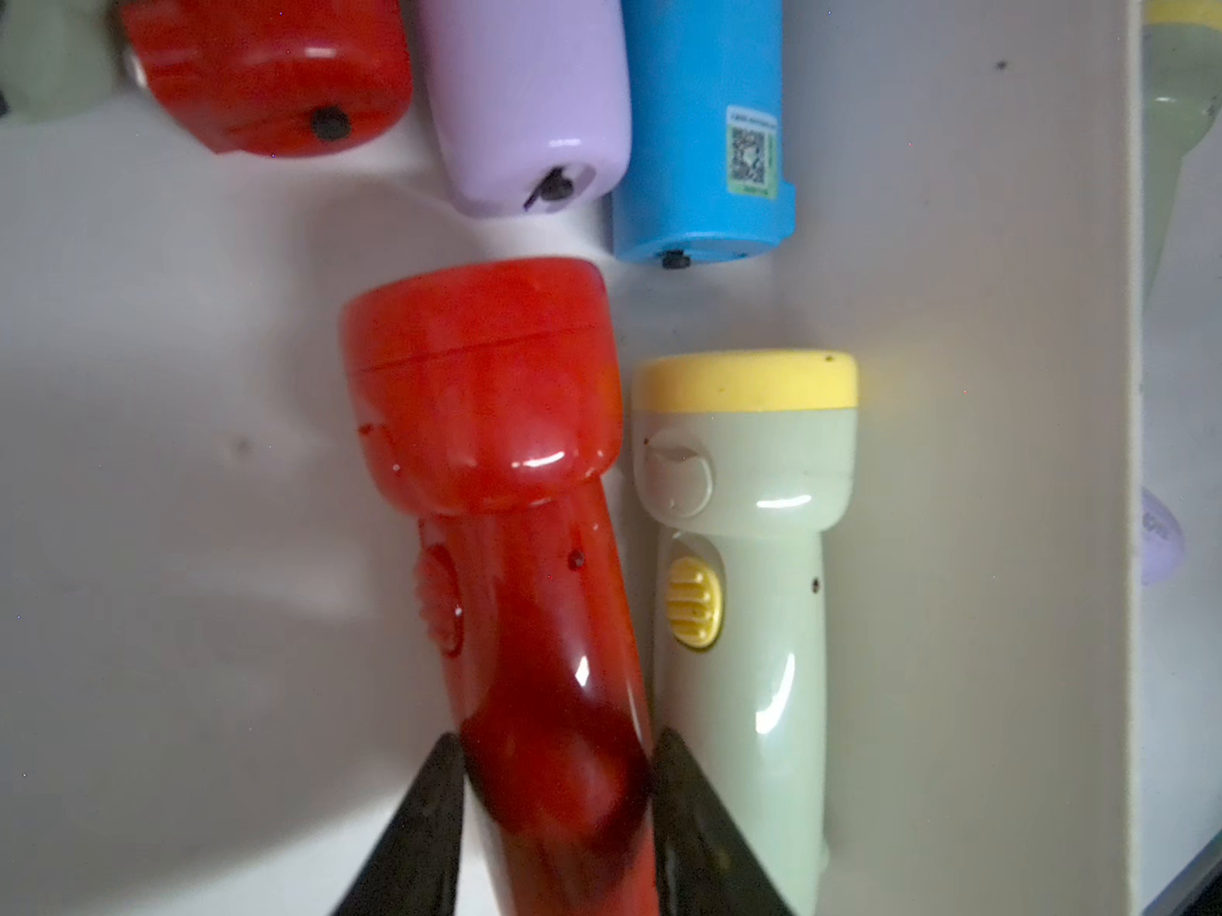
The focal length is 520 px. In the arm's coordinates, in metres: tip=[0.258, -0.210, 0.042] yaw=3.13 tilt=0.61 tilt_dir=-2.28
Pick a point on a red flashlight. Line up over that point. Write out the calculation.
Red flashlight: pixel (490, 418)
Spot straight below the gripper: (555, 749)
Offset right in the picture ≈ -0.017 m
Offset up in the picture ≈ 0.056 m
Picture right, in the arm's axes = (cos(yaw), sin(yaw)) = (cos(3.13), sin(3.13)) = (-1.000, 0.012)
Picture up, in the arm's axes = (-sin(yaw), cos(yaw)) = (-0.012, -1.000)
Move = offset right * picture right + offset up * picture up = -0.017 * (-1.000, 0.012) + 0.056 * (-0.012, -1.000) = (0.016, -0.056) m
Goal = tip + move = (0.258, -0.210) + (0.016, -0.056) = (0.274, -0.266) m
Length of the move = sqrt(0.016^2 + (-0.056)^2) = 0.058 m
Already lined up (within 0.02 m)? 0.058 >= 0.02, so no
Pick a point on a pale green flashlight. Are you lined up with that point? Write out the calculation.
Pale green flashlight: pixel (740, 501)
Spot straight below the gripper: (555, 749)
Offset right in the picture ≈ 0.032 m
Offset up in the picture ≈ 0.042 m
Picture right, in the arm's axes = (cos(yaw), sin(yaw)) = (cos(3.13), sin(3.13)) = (-1.000, 0.012)
Picture up, in the arm's axes = (-sin(yaw), cos(yaw)) = (-0.012, -1.000)
Move = offset right * picture right + offset up * picture up = 0.032 * (-1.000, 0.012) + 0.042 * (-0.012, -1.000) = (-0.033, -0.042) m
Goal = tip + move = (0.258, -0.210) + (-0.033, -0.042) = (0.225, -0.252) m
Length of the move = sqrt((-0.033)^2 + (-0.042)^2) = 0.053 m
Lined up (within 0.02 m)? 0.053 >= 0.02, so no
